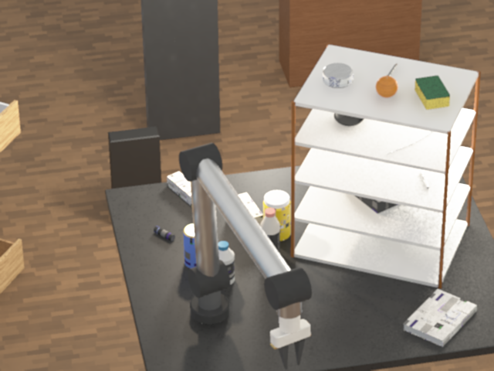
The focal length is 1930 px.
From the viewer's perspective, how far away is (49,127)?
7.57 m

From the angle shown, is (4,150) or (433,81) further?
(4,150)

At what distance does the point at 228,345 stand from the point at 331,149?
61.6 cm

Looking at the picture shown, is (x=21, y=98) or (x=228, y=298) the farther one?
(x=21, y=98)

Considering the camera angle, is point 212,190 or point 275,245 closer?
point 212,190

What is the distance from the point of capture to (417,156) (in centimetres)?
536.3

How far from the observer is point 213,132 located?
7.51 meters

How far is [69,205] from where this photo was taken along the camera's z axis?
23.474ft

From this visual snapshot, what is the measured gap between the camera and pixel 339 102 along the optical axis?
210.48 inches

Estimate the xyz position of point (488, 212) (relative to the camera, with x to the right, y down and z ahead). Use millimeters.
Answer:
(887, 98, 7094)

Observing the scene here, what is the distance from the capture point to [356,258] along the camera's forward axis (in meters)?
5.64

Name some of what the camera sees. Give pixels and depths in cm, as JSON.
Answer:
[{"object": "can", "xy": [337, 75], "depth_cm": 539.3}, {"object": "jar", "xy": [281, 209], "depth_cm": 565.6}]

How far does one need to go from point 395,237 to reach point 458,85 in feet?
1.54

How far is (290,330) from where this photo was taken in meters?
4.88

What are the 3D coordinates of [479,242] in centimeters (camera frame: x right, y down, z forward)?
(68.7, 16.8, 571.5)

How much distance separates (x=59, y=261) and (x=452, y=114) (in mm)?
2064

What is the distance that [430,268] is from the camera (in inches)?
220.44

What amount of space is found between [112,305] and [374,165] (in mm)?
1474
